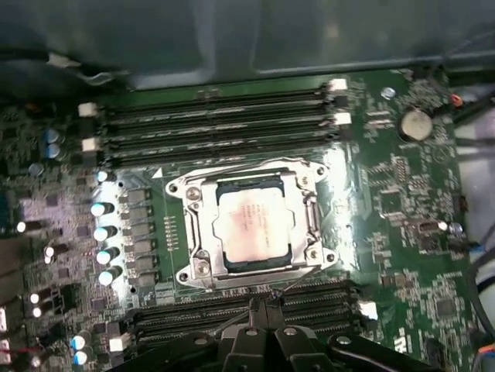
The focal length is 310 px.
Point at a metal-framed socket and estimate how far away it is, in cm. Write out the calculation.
Pixel: (188, 203)
Edge pixels: (186, 231), (318, 215)
Span in the image = sqrt((318 - 186)^2 + (231 - 215)^2) = 133 px
Real span: about 8.4 cm
Distance = focal length * real span / span in the image = 310 * 8.4 / 133 = 19.6 cm
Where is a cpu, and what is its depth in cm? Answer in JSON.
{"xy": [252, 225], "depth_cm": 19.0}
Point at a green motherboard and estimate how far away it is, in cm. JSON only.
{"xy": [394, 201], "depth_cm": 20.5}
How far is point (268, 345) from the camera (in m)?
0.105
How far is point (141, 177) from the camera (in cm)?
19.4
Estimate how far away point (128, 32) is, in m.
0.135
